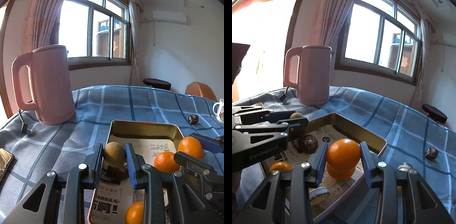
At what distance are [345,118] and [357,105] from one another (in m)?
0.169

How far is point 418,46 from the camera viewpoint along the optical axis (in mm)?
1504

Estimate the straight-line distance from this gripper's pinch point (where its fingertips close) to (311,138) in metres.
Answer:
0.091

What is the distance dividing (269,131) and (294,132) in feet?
0.347

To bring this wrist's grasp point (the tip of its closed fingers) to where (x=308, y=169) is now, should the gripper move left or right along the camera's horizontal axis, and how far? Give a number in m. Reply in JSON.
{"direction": "left", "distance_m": 0.027}

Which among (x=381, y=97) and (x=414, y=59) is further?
(x=414, y=59)

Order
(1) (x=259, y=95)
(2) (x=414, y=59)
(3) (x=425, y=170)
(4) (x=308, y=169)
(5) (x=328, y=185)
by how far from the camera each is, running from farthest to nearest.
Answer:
(2) (x=414, y=59), (1) (x=259, y=95), (3) (x=425, y=170), (5) (x=328, y=185), (4) (x=308, y=169)

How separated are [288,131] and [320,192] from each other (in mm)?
84

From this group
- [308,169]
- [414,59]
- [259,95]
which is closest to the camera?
[308,169]

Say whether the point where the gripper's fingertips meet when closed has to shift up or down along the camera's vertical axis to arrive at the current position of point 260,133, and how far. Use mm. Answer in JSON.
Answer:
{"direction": "up", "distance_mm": 23}

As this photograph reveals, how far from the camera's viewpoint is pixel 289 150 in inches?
7.00

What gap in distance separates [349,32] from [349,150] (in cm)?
137.7

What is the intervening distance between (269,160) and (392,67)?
1.961 meters

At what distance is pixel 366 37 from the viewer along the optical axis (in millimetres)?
1148

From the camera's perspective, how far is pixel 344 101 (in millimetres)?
430

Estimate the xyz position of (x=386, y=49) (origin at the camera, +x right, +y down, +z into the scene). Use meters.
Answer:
(0.669, -0.999, 1.369)

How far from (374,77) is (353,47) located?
0.500 meters

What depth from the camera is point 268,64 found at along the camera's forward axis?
84.3 cm

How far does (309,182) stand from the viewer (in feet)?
0.198

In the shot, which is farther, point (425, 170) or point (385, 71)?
point (385, 71)

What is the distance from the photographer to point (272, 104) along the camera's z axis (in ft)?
1.123

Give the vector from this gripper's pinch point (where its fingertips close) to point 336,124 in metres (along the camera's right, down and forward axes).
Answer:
(-0.019, -0.013, 0.143)

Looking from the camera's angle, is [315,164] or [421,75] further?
[421,75]

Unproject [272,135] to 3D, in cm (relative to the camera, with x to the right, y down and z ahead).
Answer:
(-6.9, 2.1, 8.3)

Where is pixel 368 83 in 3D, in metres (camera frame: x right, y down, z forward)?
(0.336, -0.394, 1.388)

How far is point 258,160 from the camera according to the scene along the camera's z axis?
6.0 cm

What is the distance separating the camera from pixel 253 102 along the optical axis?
307mm
